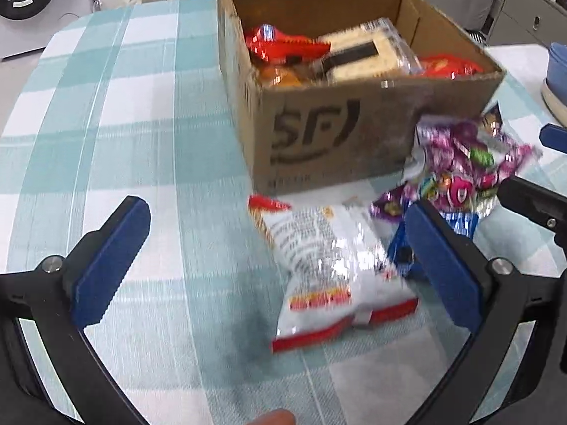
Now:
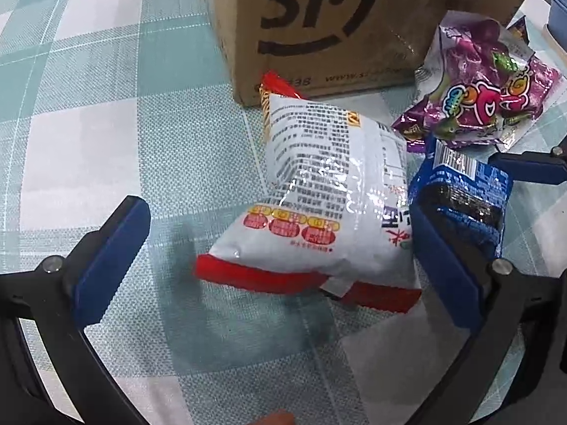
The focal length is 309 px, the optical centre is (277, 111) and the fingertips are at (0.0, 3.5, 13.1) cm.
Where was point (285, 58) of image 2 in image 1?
[290, 165]
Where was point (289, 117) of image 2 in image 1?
[287, 227]
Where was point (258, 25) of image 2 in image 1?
[270, 147]
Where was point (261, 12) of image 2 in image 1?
[271, 139]
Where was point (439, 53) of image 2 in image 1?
[420, 146]
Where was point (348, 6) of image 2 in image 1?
[335, 129]
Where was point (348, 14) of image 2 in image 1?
[335, 134]
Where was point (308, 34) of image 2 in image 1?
[307, 148]
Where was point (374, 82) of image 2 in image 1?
[363, 172]
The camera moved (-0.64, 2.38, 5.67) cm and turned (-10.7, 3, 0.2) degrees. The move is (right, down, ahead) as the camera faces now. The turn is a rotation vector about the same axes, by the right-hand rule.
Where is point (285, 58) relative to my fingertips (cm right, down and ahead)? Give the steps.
Same point in image 1: (290, 165)
Lens distortion: small
Without the rotation = (290, 165) rotated by (10.7, -3, -0.2) degrees = (274, 107)
Disparity in y = 107 − 58 = 49 px
Pixels from centre = 107 − 111 = -4 px
Depth = (focal length × move down − pixels from centre × move ahead) / disparity = (309 × 2.38 − (-4) × 5.67) / 49 = (735.42 − (-22.68)) / 49 = 758.1 / 49 = 15.5 cm
Right of the camera = (x − centre x) × depth / focal length = (285 − 277) × 15.5 / 309 = 0.4 cm
Down from the camera = (y − centre y) × depth / focal length = (58 − 111) × 15.5 / 309 = -2.7 cm
From the fingertips = (right, down, depth) − fingertips = (0.4, -2.7, 15.5) − (0.0, 3.5, 13.1) = (0.4, -6.2, 2.4) cm
If I closed now, would that point be between the fingertips? no
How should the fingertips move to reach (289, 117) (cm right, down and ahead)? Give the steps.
Same point in image 1: (287, 227)
Lens distortion: too large to triangulate
Depth by eye ≈ 12.4 cm
Right of the camera = (x − centre x) × depth / focal length = (289 − 277) × 12.4 / 309 = 0.5 cm
Down from the camera = (y − centre y) × depth / focal length = (117 − 111) × 12.4 / 309 = 0.2 cm
From the fingertips = (right, down, depth) − fingertips = (0.5, 0.2, 12.4) − (0.0, 3.5, 13.1) = (0.5, -3.3, -0.7) cm
If I closed now, would that point be between the fingertips? no
